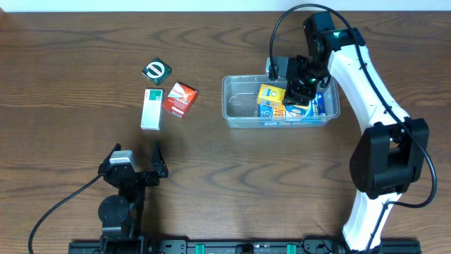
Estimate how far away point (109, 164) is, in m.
0.716
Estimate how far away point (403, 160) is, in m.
0.511
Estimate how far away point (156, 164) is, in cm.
69.7
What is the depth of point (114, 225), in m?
0.580
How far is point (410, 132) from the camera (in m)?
0.505
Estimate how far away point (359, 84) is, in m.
0.536
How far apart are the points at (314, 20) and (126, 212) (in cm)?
53.8
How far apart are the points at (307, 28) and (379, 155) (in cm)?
34.6
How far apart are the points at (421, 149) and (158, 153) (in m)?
0.504
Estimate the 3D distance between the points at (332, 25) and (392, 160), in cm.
31.5
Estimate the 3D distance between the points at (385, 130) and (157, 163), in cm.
45.0
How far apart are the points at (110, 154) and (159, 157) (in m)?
0.117
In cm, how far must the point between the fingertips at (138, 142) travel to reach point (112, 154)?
6.6
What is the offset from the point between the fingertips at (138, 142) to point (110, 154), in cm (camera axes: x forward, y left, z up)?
-3.5, 5.4, -2.7
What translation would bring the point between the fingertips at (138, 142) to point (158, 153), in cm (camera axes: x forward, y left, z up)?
-4.4, -5.6, -2.3
